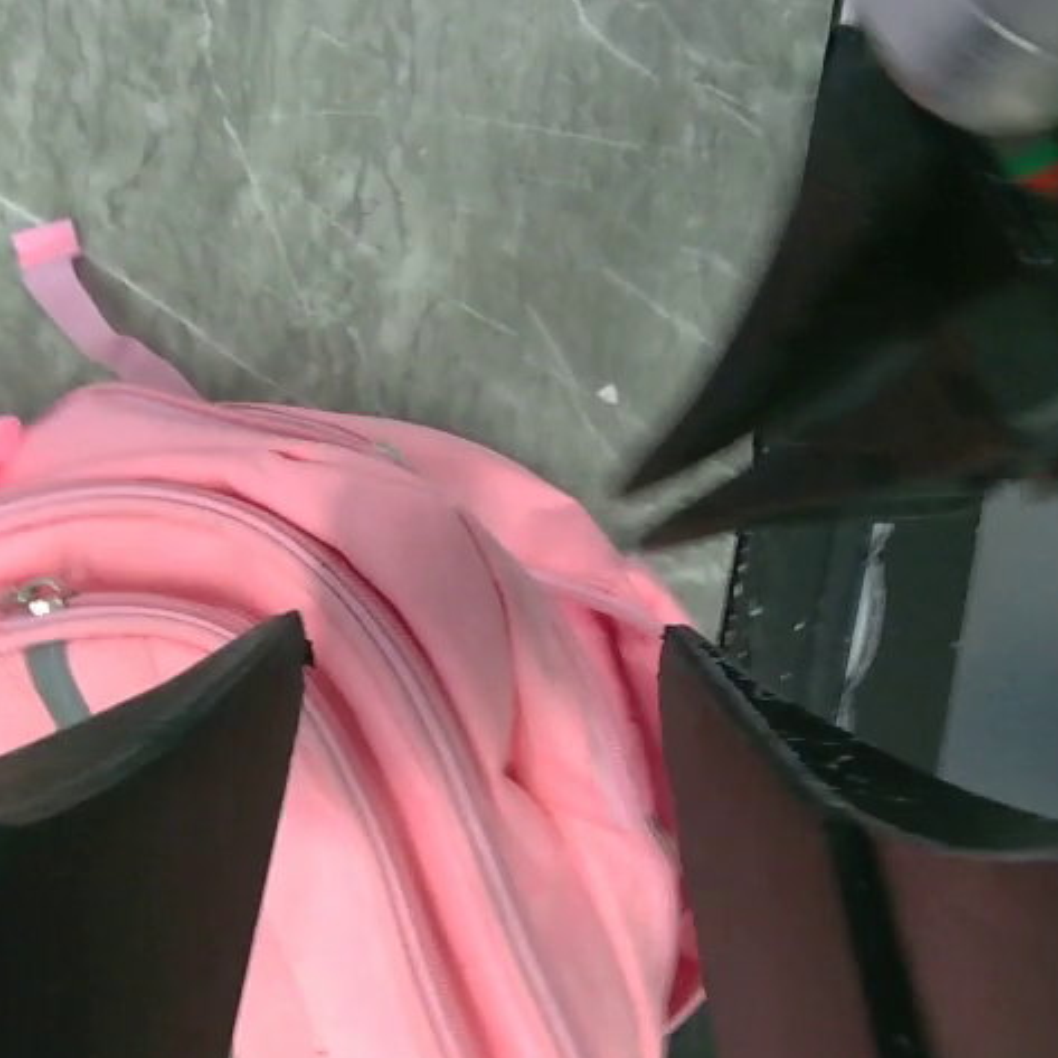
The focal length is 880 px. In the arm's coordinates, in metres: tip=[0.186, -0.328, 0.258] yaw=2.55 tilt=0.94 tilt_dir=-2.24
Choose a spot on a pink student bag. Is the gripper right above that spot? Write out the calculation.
Pink student bag: at (470, 907)
Going straight down, the gripper lands at: (464, 625)
Offset right in the picture ≈ 0.002 m
Offset up in the picture ≈ -0.068 m
Picture right, in the arm's axes = (cos(yaw), sin(yaw)) = (cos(2.55), sin(2.55)) = (-0.830, 0.558)
Picture up, in the arm's axes = (-sin(yaw), cos(yaw)) = (-0.558, -0.830)
Move = offset right × picture right + offset up × picture up = 0.002 × (-0.830, 0.558) + (-0.068) × (-0.558, -0.830) = (0.036, 0.058) m
Goal = tip + move = (0.186, -0.328) + (0.036, 0.058) = (0.222, -0.270) m
Length of the move = √(0.036² + 0.058²) = 0.068 m
Lined up (within 0.02 m)? 0.068 ≥ 0.02, so no
